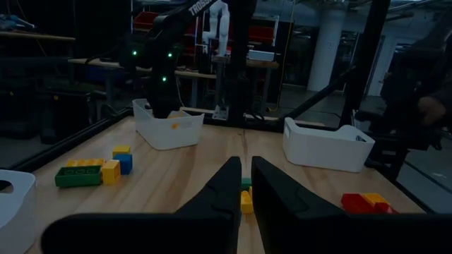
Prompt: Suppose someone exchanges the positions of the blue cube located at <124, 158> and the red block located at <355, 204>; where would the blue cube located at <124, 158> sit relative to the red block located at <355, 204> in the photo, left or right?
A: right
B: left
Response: A

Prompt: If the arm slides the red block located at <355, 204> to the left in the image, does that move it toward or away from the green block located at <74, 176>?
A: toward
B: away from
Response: A

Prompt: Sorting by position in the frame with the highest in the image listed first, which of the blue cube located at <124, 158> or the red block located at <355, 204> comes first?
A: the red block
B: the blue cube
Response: B

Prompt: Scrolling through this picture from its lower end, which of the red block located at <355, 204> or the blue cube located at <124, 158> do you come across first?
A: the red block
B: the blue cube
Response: A

